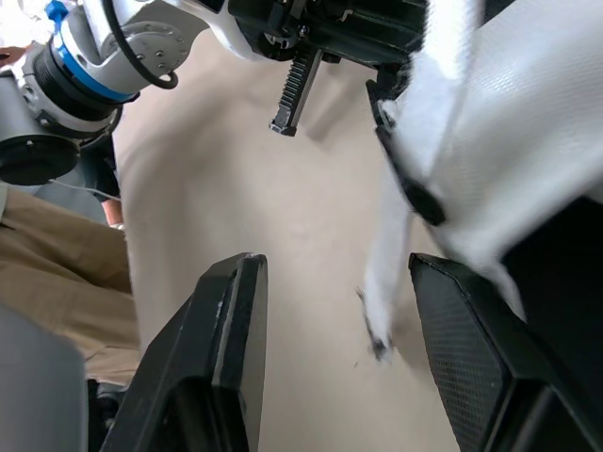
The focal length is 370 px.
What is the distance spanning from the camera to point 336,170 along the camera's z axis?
0.629 ft

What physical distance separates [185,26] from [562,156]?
8.21 inches

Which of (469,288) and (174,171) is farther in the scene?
(174,171)

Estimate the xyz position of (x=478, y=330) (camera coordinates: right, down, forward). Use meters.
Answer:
(0.031, 0.018, 0.065)

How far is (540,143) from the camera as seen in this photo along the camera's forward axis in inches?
3.03

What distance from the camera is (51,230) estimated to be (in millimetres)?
787

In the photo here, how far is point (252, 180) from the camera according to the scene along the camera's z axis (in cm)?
22.9

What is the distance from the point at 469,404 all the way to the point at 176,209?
9.49 inches

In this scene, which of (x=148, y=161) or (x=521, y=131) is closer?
(x=521, y=131)

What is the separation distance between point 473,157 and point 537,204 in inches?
0.65

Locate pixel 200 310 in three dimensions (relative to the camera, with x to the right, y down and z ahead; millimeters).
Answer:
(-19, 15, 68)

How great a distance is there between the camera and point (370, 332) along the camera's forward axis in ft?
0.475

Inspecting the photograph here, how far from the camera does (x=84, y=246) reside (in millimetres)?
823

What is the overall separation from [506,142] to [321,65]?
176 mm

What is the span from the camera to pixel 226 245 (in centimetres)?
22.1

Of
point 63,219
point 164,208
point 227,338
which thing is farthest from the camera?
point 63,219

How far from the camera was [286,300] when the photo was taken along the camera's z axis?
7.00 inches

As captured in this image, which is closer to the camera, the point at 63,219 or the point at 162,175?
the point at 162,175

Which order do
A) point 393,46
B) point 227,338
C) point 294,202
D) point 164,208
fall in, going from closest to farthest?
1. point 227,338
2. point 393,46
3. point 294,202
4. point 164,208

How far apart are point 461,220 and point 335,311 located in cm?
8.4

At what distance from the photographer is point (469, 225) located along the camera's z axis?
8.5cm

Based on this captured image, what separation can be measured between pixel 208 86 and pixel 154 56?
9.1cm

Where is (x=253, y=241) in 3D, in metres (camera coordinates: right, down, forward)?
(-0.027, 0.007, 0.208)
